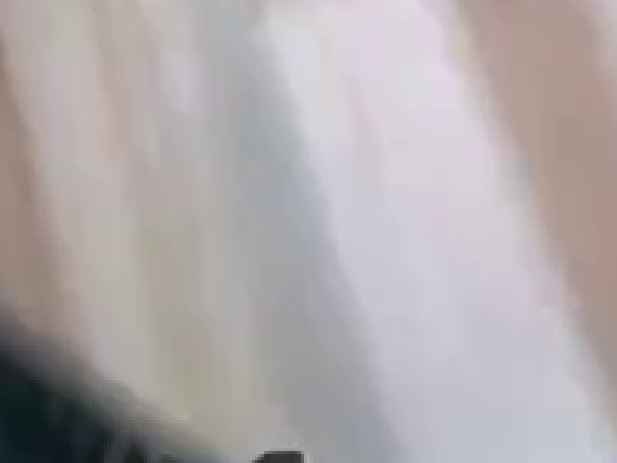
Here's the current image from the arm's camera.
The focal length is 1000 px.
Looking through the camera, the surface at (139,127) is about 24.0 centimeters away.
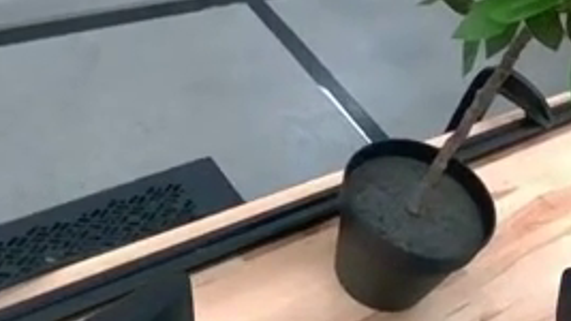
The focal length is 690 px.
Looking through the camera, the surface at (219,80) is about 207.1 centimeters away.
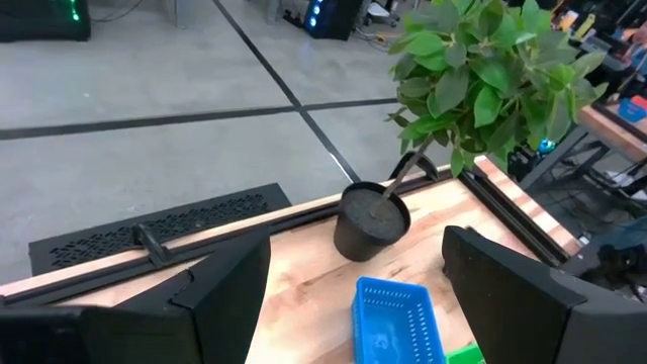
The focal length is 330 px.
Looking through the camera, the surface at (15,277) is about 113.3 centimeters away.
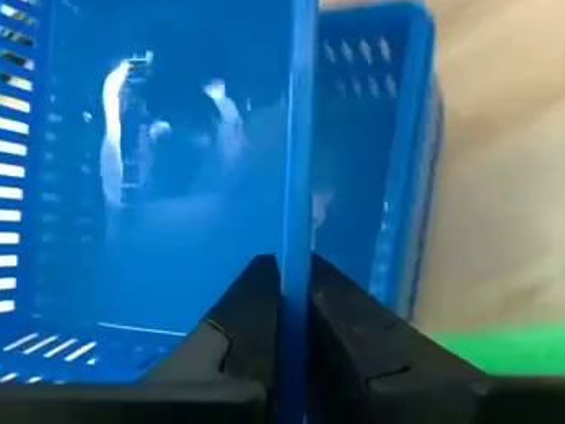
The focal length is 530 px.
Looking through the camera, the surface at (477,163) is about 21.2 centimeters away.
